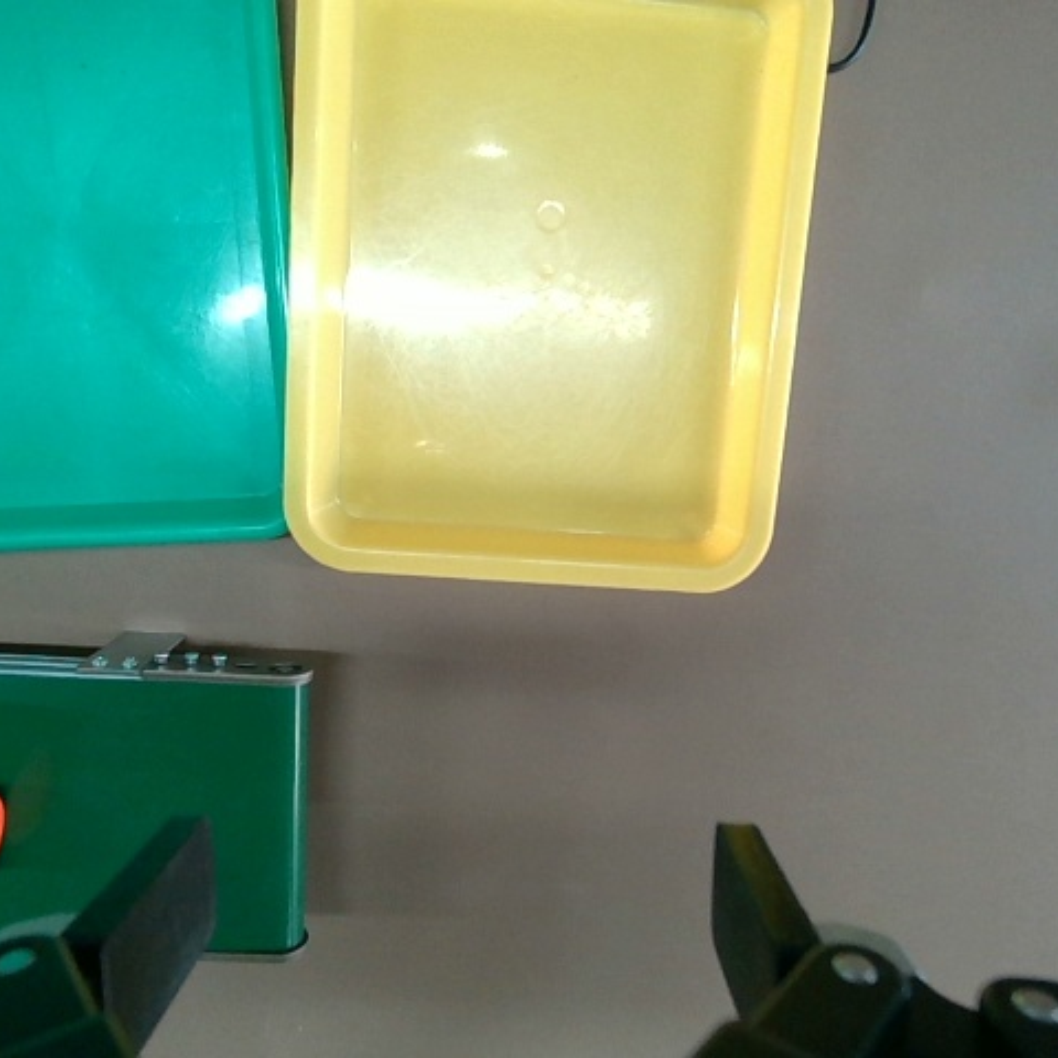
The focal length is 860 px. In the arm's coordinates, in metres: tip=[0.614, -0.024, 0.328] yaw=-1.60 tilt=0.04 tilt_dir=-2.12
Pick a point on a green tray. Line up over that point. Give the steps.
Green tray: pixel (54, 175)
Going straight down, the gripper lands at: (481, 566)
Error right in the picture ~ -0.222 m
Error up in the picture ~ 0.210 m
Picture right, in the arm's axes = (cos(yaw), sin(yaw)) = (cos(-1.60), sin(-1.60)) = (-0.029, -1.000)
Picture up, in the arm's axes = (-sin(yaw), cos(yaw)) = (1.000, -0.029)
Move = error right * picture right + error up * picture up = -0.222 * (-0.029, -1.000) + 0.210 * (1.000, -0.029) = (0.216, 0.216) m
Goal = tip + move = (0.614, -0.024) + (0.216, 0.216) = (0.830, 0.192) m
Distance to move = sqrt(0.216**2 + 0.216**2) = 0.305 m
Lined up before moving (within 0.02 m)? 0.305 >= 0.02, so no
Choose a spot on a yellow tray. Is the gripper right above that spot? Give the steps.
Yellow tray: pixel (554, 192)
Going straight down, the gripper lands at: (481, 566)
Error right in the picture ~ 0.042 m
Error up in the picture ~ 0.200 m
Picture right, in the arm's axes = (cos(yaw), sin(yaw)) = (cos(-1.60), sin(-1.60)) = (-0.029, -1.000)
Picture up, in the arm's axes = (-sin(yaw), cos(yaw)) = (1.000, -0.029)
Move = error right * picture right + error up * picture up = 0.042 * (-0.029, -1.000) + 0.200 * (1.000, -0.029) = (0.199, -0.048) m
Goal = tip + move = (0.614, -0.024) + (0.199, -0.048) = (0.813, -0.072) m
Distance to move = sqrt(0.199**2 + (-0.048)**2) = 0.205 m
Lined up (within 0.02 m)? 0.205 >= 0.02, so no
